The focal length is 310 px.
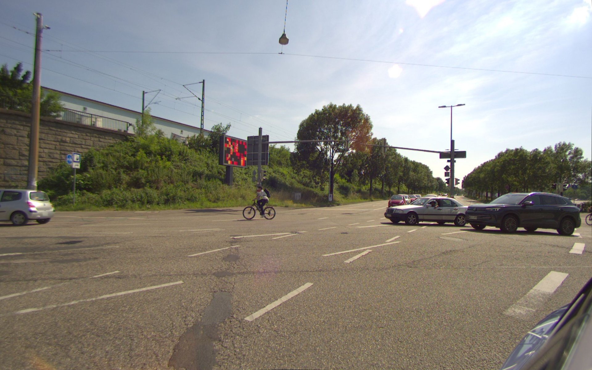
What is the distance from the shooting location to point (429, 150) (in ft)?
87.4

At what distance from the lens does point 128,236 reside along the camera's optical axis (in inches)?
362

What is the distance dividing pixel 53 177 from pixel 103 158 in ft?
11.3

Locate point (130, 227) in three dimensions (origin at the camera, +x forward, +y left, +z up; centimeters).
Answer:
(1195, 631, -173)

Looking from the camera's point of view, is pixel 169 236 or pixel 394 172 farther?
pixel 394 172

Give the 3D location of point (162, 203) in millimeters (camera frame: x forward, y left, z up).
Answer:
(22549, 9543, -1576)

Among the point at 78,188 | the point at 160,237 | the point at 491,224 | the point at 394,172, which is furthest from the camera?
the point at 394,172

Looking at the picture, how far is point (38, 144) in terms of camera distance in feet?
73.7

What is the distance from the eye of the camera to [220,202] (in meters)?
25.5

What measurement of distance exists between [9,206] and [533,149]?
182 feet

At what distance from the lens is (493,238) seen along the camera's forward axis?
31.2 ft

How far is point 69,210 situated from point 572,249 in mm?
23586

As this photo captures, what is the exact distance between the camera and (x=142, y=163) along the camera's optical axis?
82.9 feet

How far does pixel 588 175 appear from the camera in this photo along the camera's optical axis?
42.3 meters

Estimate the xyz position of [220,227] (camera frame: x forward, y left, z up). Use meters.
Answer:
(12.22, 2.84, -1.78)

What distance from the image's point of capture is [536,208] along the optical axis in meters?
12.1

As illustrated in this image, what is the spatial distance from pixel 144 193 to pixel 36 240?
14.4 metres

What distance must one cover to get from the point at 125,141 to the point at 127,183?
22.9ft

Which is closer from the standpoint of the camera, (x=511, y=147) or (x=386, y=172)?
(x=511, y=147)

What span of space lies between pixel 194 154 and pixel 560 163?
49.9 metres

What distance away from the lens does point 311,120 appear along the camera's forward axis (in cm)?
4140

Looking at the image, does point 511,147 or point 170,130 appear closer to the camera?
point 511,147

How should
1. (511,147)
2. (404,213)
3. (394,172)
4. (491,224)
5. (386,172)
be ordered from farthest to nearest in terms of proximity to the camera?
(394,172) > (386,172) > (511,147) > (404,213) > (491,224)
